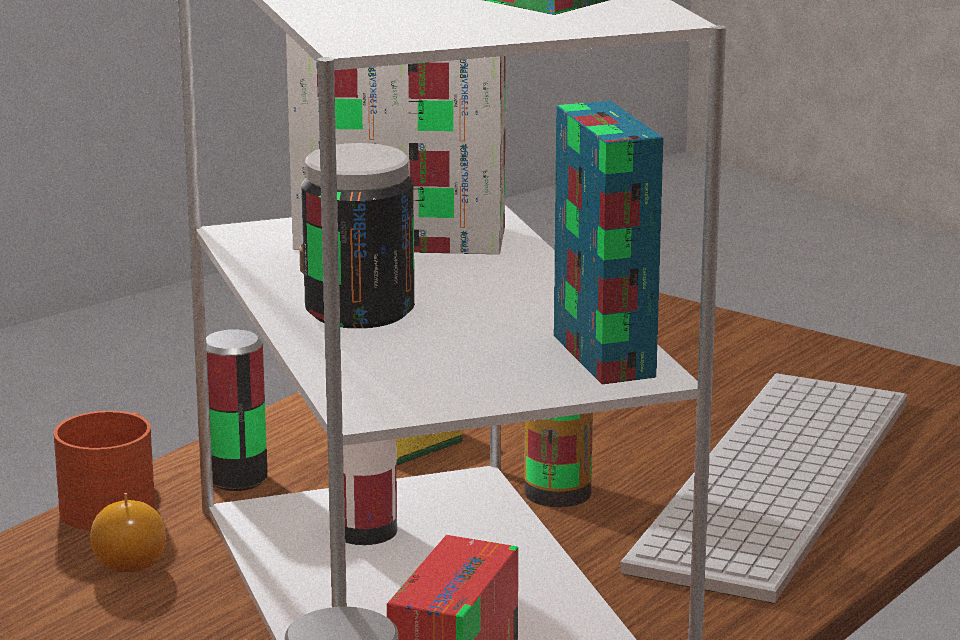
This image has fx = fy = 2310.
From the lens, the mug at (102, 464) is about 1.92 meters away.
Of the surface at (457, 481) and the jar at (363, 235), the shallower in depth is the jar at (363, 235).
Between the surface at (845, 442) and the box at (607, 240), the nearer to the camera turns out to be the box at (607, 240).
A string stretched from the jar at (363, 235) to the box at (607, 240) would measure 0.20 meters.
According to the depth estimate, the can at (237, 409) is 1.99 meters from the camera.
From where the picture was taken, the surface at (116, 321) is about 4.72 meters away.
